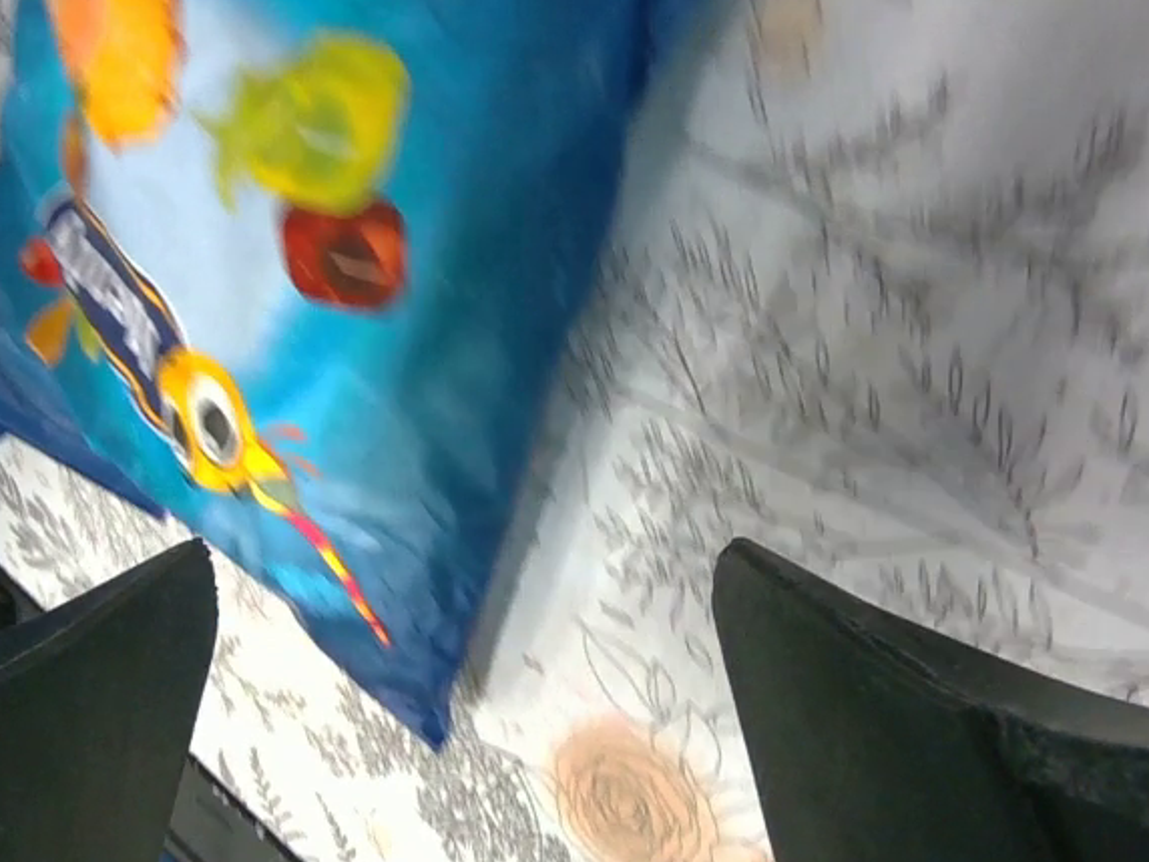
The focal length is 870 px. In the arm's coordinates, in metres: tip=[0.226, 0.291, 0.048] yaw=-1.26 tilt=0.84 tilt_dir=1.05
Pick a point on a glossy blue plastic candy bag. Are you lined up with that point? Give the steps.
Glossy blue plastic candy bag: pixel (298, 197)
Spot straight below the gripper: (591, 487)
Gap right in the picture ≈ -0.038 m
Gap up in the picture ≈ 0.059 m
Picture right, in the arm's axes = (cos(yaw), sin(yaw)) = (cos(-1.26), sin(-1.26)) = (0.306, -0.952)
Picture up, in the arm's axes = (-sin(yaw), cos(yaw)) = (0.952, 0.306)
Move = gap right × picture right + gap up × picture up = -0.038 × (0.306, -0.952) + 0.059 × (0.952, 0.306) = (0.045, 0.054) m
Goal = tip + move = (0.226, 0.291) + (0.045, 0.054) = (0.271, 0.345) m
Distance to move = √(0.045² + 0.054²) = 0.070 m
Lined up (within 0.02 m)? 0.070 ≥ 0.02, so no
